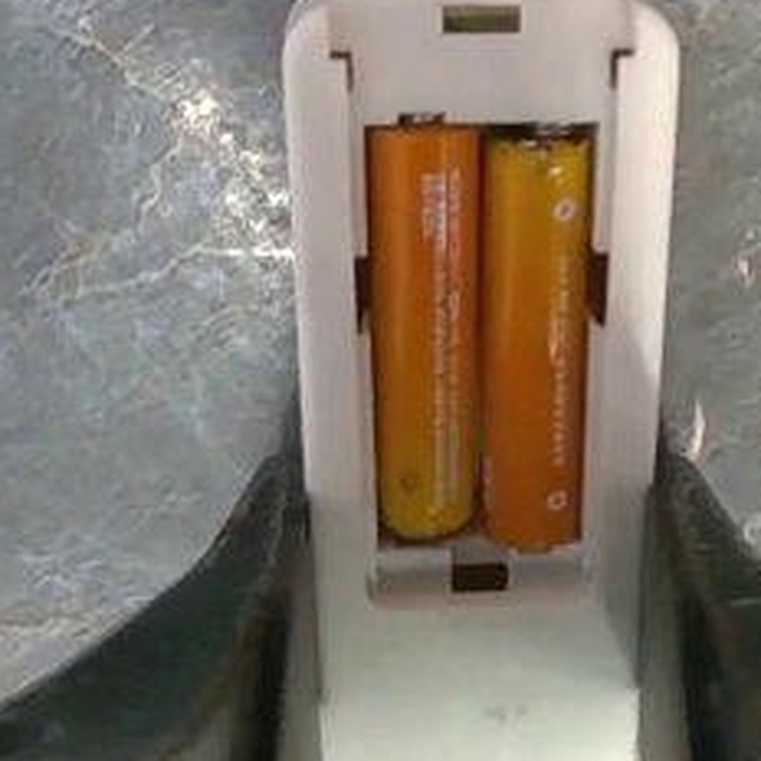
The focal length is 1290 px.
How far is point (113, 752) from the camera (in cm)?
7.0
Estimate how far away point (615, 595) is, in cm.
13.6
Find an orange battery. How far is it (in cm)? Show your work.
Pixel: (418, 172)
Opposite edges: (372, 332), (477, 332)
Size in the image = 477 - 372 = 105 px
Real size ≈ 1.0 cm
Depth = focal length * real size / size in the image = 1290 * 1.0 / 105 = 12.3 cm
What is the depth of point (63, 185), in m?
0.138
